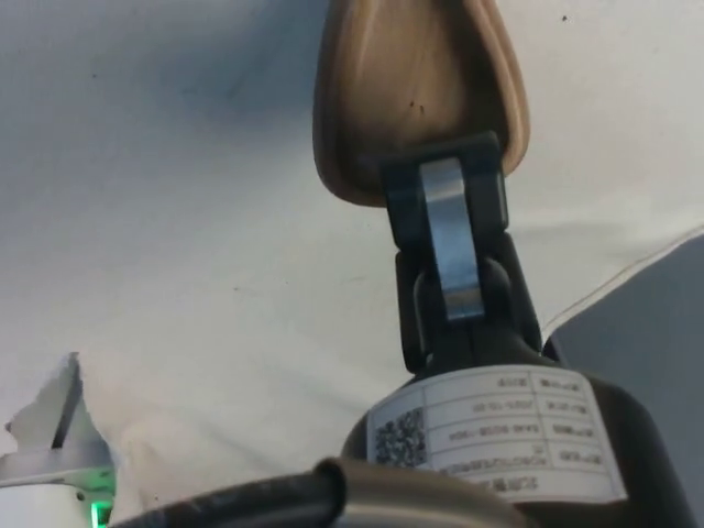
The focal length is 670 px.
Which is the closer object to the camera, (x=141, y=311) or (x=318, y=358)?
(x=141, y=311)

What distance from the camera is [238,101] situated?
0.27 meters

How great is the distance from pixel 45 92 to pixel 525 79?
0.20m

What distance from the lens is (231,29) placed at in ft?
0.80

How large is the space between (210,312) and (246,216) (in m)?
0.10

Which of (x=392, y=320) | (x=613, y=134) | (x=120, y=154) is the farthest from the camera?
(x=392, y=320)

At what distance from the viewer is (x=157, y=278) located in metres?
0.37

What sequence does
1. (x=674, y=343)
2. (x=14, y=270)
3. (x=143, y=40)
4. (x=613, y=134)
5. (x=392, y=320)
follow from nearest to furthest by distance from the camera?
(x=143, y=40)
(x=14, y=270)
(x=613, y=134)
(x=392, y=320)
(x=674, y=343)

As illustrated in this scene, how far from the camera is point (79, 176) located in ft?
0.93

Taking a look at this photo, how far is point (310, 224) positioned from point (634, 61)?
18.0 cm

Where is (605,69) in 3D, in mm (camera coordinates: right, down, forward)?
(121, -99, 324)

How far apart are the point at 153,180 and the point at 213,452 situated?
434 millimetres

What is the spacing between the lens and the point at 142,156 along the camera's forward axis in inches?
11.22

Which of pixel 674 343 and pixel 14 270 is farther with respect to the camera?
pixel 674 343

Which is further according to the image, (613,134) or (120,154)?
(613,134)

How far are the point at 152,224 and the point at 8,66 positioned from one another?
0.11 m

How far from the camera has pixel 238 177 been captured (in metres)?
0.31

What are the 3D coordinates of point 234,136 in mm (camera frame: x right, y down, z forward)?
(-52, -60, 291)

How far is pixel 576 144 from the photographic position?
374 millimetres

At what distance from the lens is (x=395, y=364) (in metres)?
0.60

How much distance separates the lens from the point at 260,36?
24.9cm

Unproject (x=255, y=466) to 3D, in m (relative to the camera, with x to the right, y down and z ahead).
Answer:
(-0.112, 0.218, 0.765)
